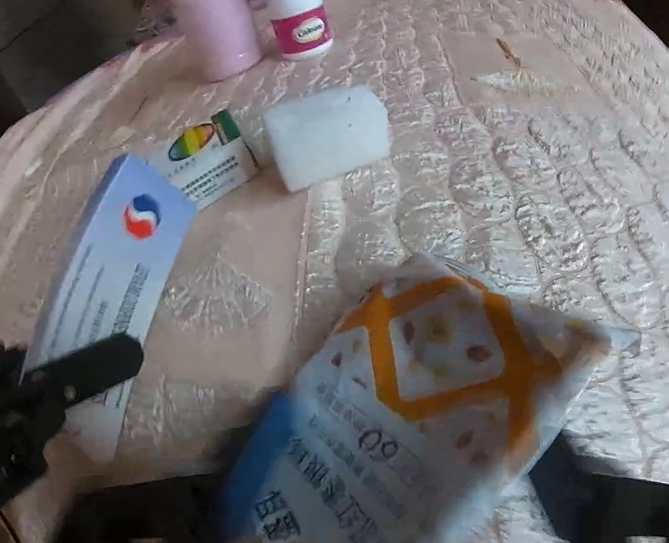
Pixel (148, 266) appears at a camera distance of 14.3 centimetres.
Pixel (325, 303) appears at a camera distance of 15.5 centimetres.
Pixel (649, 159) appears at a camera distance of 15.0 centimetres.
